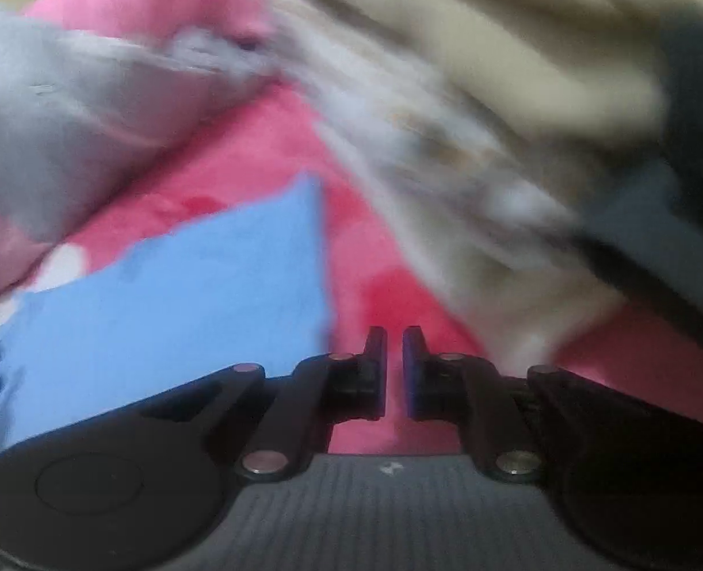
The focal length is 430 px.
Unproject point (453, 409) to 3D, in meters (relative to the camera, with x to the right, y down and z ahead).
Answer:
(0.021, 0.027, 0.087)

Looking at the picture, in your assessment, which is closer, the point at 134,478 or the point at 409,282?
the point at 134,478

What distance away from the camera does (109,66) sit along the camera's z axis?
0.950ft

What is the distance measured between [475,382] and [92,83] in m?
0.375

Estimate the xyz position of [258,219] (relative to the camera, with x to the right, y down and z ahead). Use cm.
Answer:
(-6.0, -4.2, 27.0)

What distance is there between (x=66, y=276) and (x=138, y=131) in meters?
0.148

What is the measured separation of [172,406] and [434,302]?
5.04 inches

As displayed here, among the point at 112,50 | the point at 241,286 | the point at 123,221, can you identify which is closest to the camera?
the point at 241,286

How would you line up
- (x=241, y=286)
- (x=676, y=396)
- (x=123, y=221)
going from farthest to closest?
(x=123, y=221), (x=241, y=286), (x=676, y=396)

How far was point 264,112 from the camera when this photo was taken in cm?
39.3

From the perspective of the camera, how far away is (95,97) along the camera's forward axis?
298mm

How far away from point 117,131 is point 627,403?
40.5 centimetres

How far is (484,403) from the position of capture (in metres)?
0.074

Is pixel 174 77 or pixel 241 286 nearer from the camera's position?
pixel 241 286

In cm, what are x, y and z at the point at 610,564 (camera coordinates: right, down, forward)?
(2.9, 3.4, 3.6)

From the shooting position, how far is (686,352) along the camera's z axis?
11.8cm

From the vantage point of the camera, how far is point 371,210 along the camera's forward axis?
0.780 feet

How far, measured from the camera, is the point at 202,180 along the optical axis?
1.118 feet

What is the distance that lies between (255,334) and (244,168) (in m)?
0.174

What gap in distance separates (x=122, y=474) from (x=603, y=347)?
0.147m

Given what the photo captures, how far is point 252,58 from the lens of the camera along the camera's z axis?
1.345ft

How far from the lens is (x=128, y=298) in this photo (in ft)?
0.860

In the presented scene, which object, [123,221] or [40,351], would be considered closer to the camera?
[40,351]
